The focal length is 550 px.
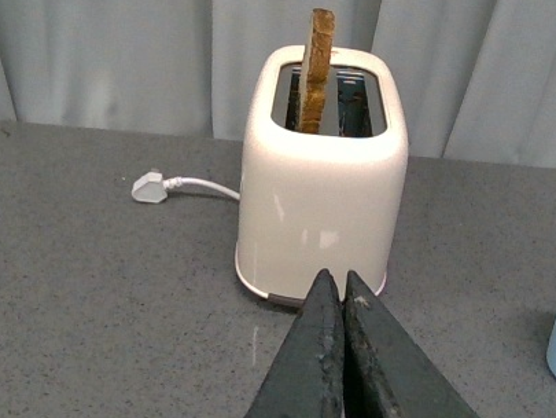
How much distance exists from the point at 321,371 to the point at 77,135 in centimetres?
72.0

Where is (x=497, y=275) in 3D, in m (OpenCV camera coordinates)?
(0.215, 0.065, 0.537)

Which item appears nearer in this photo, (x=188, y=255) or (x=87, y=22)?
(x=188, y=255)

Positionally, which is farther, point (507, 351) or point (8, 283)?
point (8, 283)

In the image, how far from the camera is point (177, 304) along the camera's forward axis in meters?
0.483

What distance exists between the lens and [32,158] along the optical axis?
67.3 centimetres

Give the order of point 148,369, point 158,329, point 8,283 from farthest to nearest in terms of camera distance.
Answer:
point 8,283, point 158,329, point 148,369

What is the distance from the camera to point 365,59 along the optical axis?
0.524 meters

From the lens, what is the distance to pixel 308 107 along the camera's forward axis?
1.311ft

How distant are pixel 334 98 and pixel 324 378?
409mm

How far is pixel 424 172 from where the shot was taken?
0.692m

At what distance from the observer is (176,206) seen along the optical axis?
1.976ft

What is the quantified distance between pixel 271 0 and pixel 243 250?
0.315 metres

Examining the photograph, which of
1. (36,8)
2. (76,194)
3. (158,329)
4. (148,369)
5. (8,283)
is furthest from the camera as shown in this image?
(36,8)

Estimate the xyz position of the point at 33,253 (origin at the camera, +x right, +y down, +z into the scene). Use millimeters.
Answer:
(-236, 43, 530)

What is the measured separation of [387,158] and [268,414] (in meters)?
0.349

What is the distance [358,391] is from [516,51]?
62.2 cm

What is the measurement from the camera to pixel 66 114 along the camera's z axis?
744 mm

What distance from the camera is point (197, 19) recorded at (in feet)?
2.143

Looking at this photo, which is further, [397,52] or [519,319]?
[397,52]

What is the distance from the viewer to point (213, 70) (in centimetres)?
67.9

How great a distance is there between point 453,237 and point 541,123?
21.6 cm

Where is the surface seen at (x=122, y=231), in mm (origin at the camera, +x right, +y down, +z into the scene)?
(-159, 23, 563)
